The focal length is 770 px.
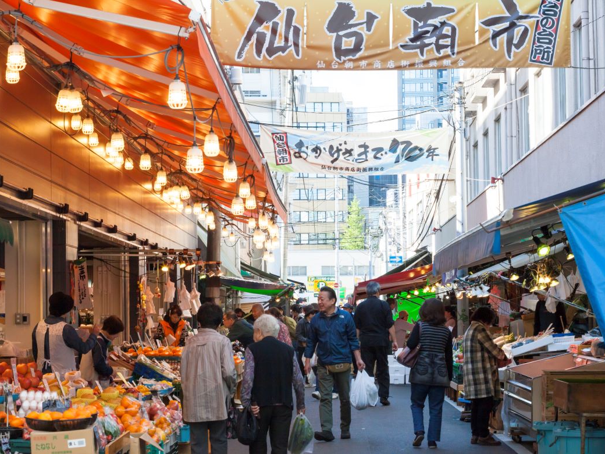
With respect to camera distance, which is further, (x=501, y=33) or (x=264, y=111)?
(x=264, y=111)

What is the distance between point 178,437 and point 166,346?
696 centimetres

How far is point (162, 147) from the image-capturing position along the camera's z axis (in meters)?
12.8

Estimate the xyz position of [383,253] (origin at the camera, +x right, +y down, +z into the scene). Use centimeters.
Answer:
(670, 220, 6425)

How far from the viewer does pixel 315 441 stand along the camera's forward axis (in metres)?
10.4

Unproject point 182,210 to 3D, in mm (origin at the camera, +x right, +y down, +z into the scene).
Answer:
(-2979, -397, 19202)

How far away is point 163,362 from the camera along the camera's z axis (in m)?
11.3

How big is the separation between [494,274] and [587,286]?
31.1 ft

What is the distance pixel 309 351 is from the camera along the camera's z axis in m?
10.7

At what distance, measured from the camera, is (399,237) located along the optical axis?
2726 inches

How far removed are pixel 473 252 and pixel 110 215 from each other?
8.12 m

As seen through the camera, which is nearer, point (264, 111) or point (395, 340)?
point (395, 340)

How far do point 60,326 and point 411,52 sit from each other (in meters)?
5.14

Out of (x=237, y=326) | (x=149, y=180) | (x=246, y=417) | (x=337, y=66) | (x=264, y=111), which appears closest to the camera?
(x=246, y=417)

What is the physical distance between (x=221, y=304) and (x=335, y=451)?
19.7 m

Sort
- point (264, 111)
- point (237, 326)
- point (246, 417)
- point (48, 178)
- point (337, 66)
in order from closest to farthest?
point (246, 417) < point (337, 66) < point (48, 178) < point (237, 326) < point (264, 111)

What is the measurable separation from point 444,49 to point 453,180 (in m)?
24.3

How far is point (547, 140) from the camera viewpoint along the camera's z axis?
15.6 m

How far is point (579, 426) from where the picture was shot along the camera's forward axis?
823 centimetres

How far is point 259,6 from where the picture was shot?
8982mm

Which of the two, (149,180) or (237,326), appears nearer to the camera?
(237,326)

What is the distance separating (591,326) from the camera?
14.0m

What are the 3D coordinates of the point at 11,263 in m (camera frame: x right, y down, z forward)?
(-4.14, 0.52, 11.03)
